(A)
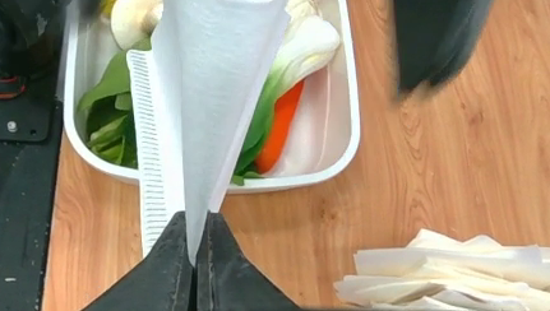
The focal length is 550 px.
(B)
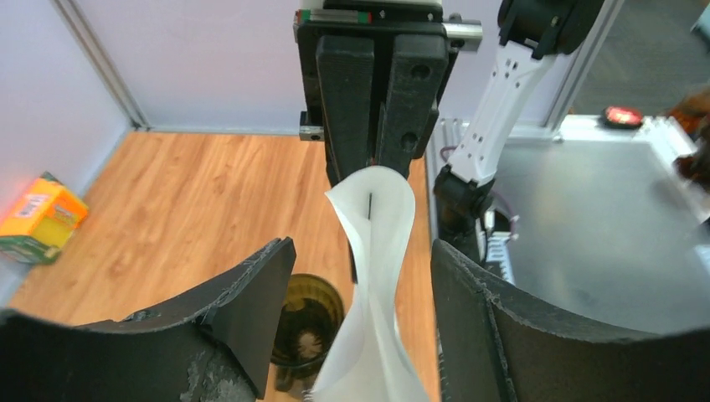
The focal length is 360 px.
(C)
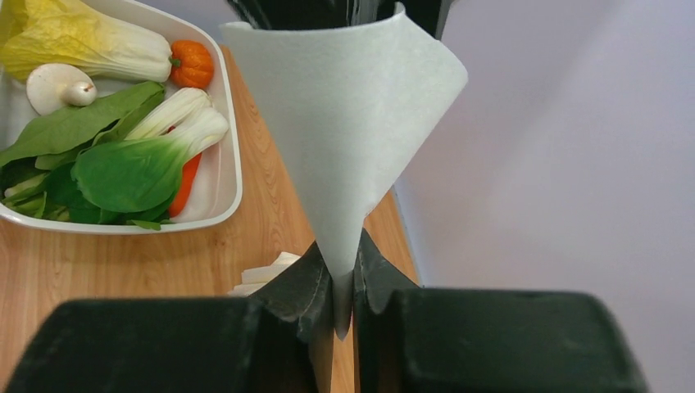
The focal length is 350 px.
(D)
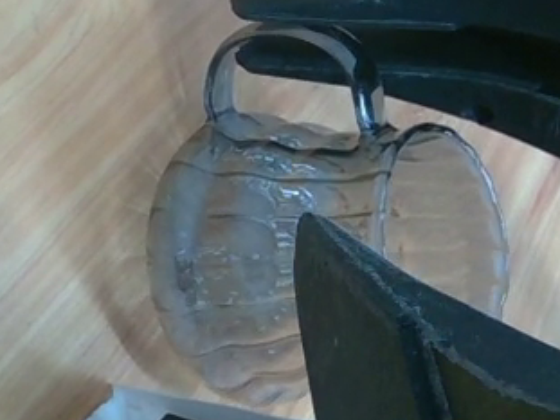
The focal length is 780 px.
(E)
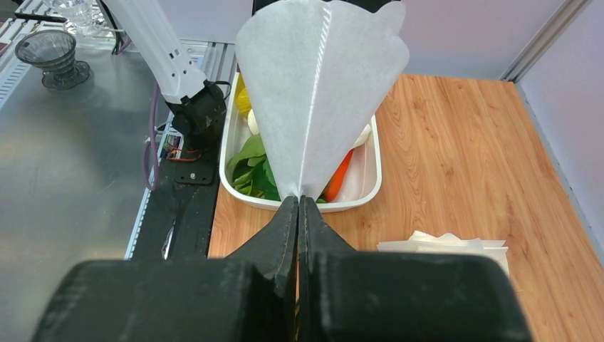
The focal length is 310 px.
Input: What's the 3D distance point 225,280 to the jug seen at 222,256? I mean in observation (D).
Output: 0.8cm
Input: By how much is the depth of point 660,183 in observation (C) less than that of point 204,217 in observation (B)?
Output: 20.0cm
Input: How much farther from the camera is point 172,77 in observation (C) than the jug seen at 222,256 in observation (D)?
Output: 30.0cm
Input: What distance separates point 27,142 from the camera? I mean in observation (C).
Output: 37.7cm
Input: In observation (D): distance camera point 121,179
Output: 27.8cm
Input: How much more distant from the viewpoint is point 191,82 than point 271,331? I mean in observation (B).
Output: 70.8cm
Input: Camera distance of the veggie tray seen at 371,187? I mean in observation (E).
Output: 52.7cm
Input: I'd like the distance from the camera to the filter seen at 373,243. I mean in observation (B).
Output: 13.0cm
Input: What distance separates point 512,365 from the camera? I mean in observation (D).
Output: 8.8cm
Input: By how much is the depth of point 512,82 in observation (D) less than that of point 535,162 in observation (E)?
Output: 41.3cm
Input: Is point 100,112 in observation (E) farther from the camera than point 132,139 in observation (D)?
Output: Yes
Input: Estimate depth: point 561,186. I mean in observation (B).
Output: 73.4cm
